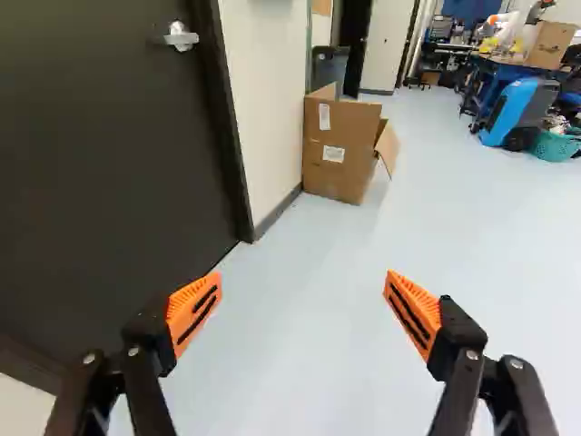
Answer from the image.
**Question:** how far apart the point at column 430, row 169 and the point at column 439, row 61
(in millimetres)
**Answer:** ~6257 millimetres

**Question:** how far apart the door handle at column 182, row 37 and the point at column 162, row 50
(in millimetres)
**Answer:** ~67 millimetres

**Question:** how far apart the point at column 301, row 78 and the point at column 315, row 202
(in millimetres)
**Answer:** ~780 millimetres

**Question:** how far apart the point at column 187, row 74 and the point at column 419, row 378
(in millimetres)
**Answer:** ~1297 millimetres

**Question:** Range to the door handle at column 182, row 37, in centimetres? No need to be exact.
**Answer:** ~58 centimetres

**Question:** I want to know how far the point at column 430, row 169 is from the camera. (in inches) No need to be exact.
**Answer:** ~83 inches

